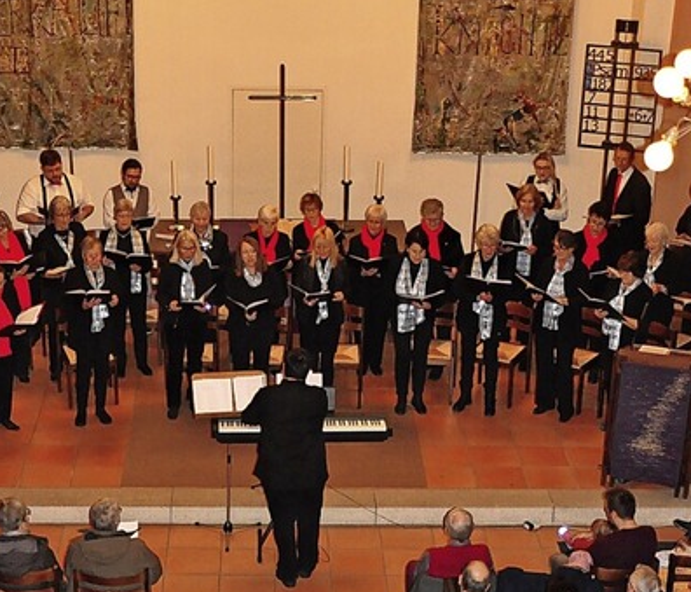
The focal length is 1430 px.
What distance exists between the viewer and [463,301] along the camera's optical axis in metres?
12.3

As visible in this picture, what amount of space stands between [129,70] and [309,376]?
19.6 feet

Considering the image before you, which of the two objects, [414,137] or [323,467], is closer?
[323,467]

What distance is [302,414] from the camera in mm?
9861

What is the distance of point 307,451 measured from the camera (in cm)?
995

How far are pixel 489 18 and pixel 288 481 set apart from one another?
6.87m

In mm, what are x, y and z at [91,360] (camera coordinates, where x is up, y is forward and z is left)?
(-550, 12155, 2162)

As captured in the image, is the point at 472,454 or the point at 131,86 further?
the point at 131,86

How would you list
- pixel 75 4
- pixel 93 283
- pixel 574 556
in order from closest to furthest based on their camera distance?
pixel 574 556 → pixel 93 283 → pixel 75 4

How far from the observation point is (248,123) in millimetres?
15549

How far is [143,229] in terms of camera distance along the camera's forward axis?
12734 mm

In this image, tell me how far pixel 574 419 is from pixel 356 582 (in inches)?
120

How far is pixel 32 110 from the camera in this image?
15.3 meters

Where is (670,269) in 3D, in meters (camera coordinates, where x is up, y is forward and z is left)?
(0.22, 12.04, -2.72)

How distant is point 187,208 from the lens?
15.9 metres

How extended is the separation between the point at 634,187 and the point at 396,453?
373cm

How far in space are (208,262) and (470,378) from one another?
102 inches

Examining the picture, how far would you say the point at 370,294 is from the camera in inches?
507

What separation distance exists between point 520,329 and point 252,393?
10.6 ft

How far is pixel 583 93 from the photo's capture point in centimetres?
1499

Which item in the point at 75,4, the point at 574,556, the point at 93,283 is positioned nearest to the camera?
the point at 574,556

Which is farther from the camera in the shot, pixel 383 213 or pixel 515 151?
pixel 515 151

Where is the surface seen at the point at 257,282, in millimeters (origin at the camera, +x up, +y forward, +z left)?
(117, 11938, 736)
